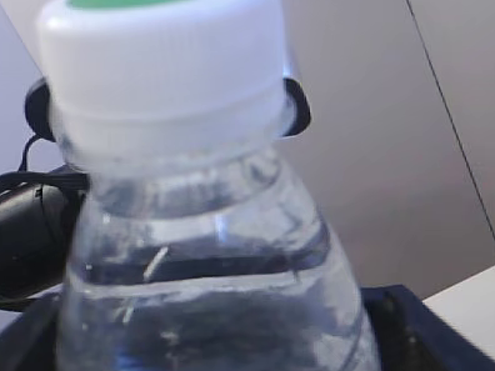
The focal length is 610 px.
fingertips to the bottle:
1.0 inches.
